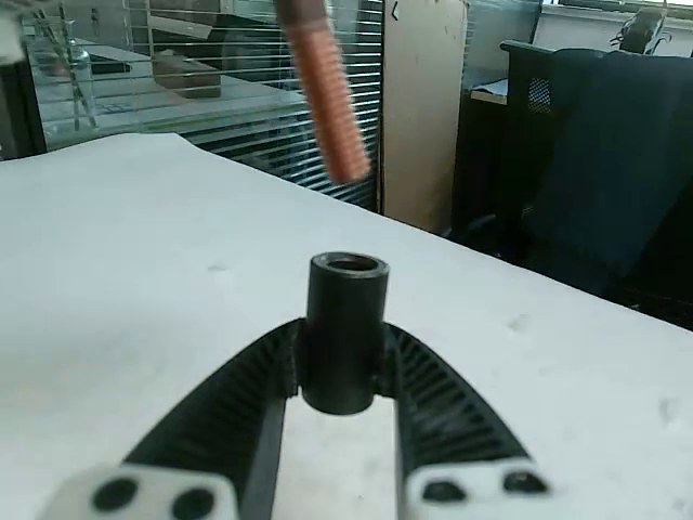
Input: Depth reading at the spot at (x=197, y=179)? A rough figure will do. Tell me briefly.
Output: 0.58 m or so.
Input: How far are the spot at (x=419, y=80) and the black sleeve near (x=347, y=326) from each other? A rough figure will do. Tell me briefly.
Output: My estimate is 0.98 m.
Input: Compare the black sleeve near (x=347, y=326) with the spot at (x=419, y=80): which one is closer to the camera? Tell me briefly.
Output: The black sleeve near (x=347, y=326), it seems.
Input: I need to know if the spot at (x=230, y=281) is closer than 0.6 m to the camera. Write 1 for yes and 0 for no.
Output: 1
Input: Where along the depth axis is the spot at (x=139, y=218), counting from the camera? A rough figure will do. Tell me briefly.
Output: Looks like 0.48 m.
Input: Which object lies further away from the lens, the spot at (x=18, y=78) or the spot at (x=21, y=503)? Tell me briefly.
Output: The farther one is the spot at (x=18, y=78).
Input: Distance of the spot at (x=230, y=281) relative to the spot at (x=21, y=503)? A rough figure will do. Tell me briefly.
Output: Somewhere around 0.20 m.
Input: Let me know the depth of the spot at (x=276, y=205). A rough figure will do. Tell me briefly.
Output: 0.53 m, roughly.
